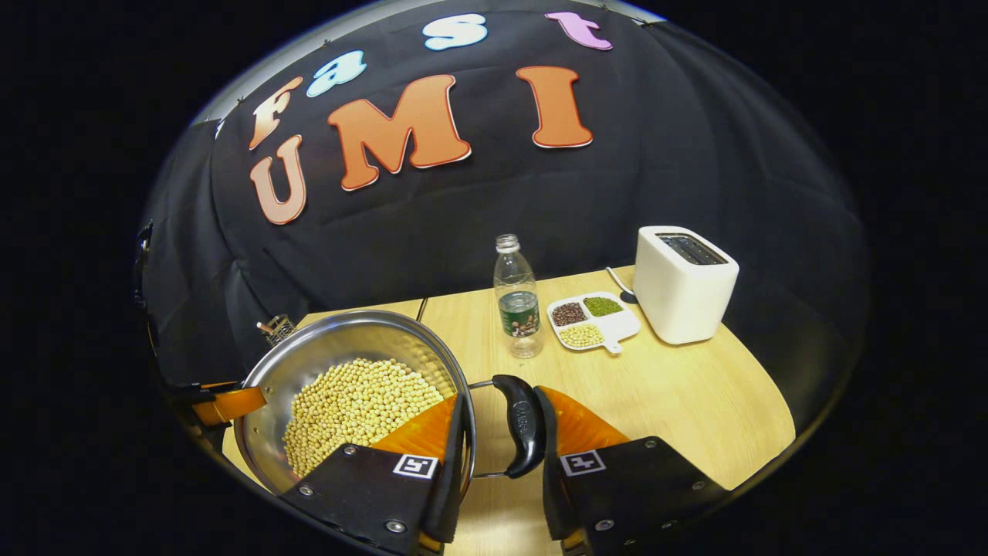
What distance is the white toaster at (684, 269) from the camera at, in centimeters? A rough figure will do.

28 cm

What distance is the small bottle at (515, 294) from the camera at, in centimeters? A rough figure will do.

36 cm

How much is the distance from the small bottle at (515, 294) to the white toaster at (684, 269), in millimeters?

261 mm

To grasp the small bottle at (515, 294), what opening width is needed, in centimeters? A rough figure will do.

6 cm

